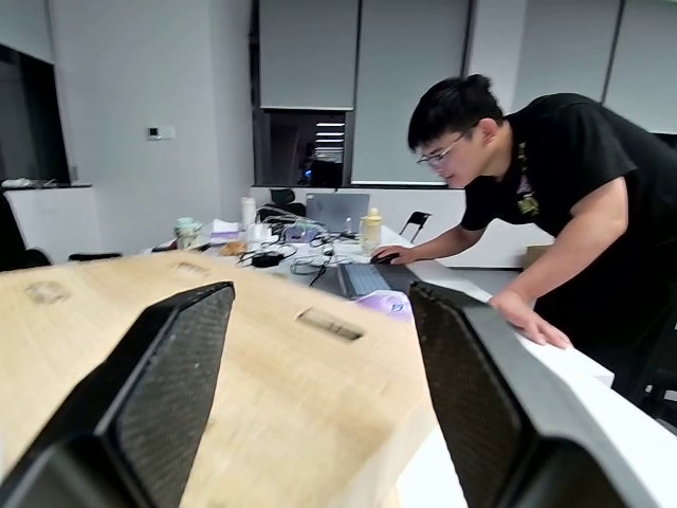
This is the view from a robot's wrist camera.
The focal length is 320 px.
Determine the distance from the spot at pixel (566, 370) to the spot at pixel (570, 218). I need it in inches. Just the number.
14.7

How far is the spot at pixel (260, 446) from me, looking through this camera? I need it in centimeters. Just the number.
11.6

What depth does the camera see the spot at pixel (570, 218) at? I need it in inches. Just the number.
27.9

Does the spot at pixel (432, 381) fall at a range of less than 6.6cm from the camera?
No

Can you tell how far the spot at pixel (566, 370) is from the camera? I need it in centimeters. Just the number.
51.2

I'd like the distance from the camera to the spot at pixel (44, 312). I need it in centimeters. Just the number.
20.8

